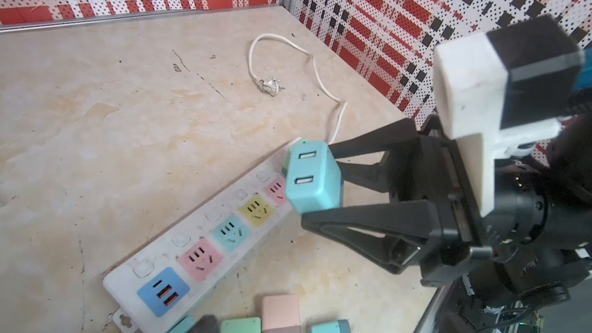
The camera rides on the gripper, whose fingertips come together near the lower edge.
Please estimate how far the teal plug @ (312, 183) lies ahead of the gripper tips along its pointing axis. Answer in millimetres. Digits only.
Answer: 77
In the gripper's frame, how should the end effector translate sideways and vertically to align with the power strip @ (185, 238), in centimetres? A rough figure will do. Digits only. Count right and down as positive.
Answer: -16, 10
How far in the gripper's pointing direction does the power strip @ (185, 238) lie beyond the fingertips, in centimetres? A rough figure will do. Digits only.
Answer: 17
